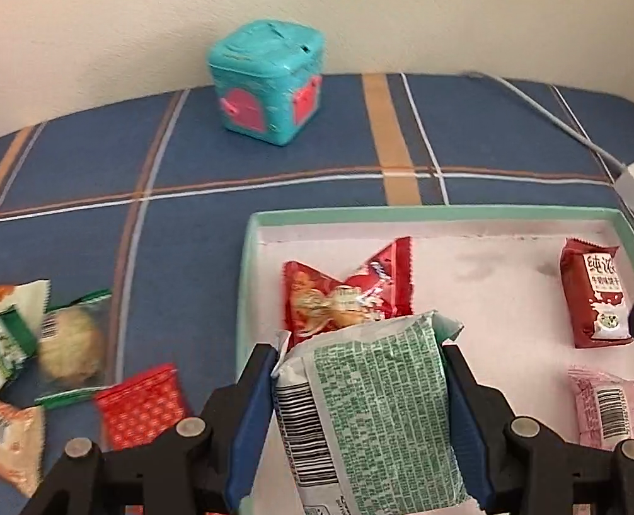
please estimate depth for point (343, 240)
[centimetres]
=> That's 26.6 cm.
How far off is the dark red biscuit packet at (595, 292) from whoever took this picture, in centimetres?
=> The depth is 21.2 cm.
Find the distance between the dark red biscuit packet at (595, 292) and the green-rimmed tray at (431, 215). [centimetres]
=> Approximately 12.8 cm.
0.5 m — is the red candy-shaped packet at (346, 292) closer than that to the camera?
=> Yes.
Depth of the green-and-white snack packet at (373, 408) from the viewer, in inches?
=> 3.9 in or so.
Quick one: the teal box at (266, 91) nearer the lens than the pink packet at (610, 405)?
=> No.
